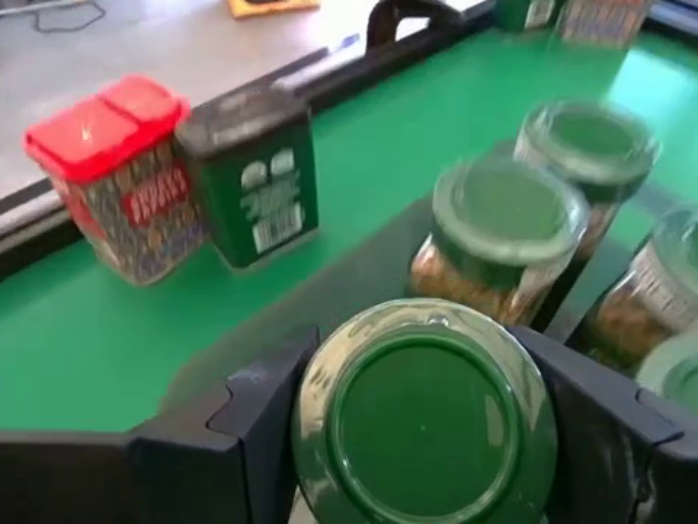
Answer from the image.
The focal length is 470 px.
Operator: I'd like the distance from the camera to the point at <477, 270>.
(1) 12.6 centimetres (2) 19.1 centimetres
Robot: 1
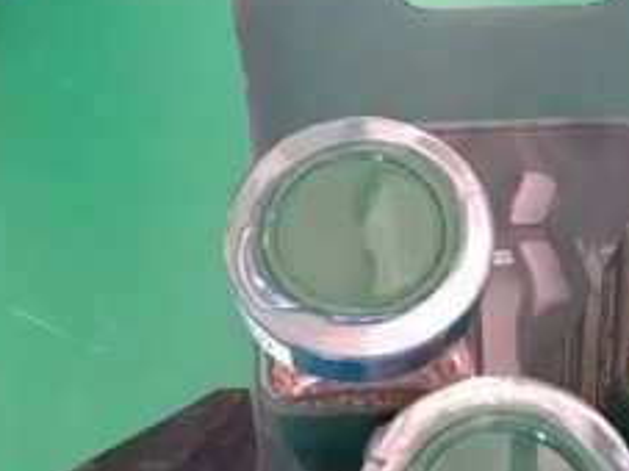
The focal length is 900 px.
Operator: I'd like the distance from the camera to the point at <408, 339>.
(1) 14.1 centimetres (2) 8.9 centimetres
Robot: 1
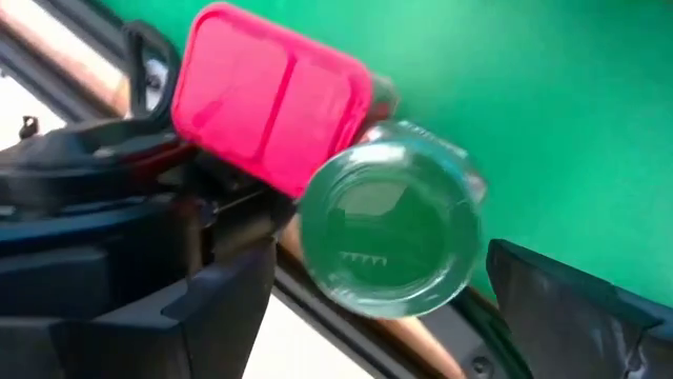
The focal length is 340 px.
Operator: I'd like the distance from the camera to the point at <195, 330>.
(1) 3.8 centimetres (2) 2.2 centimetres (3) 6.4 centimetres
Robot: 3
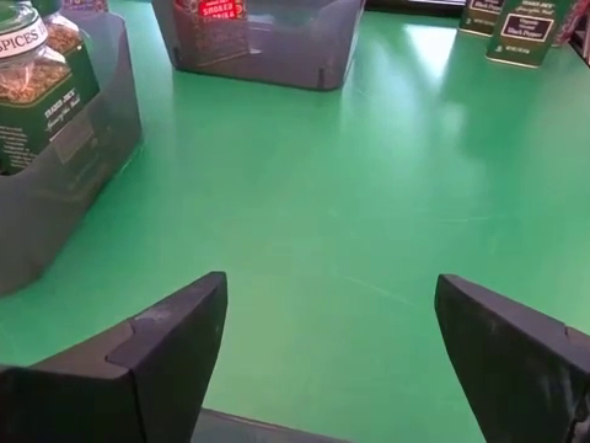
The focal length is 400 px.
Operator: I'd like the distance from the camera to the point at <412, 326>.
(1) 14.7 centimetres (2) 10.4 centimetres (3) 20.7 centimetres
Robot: 3
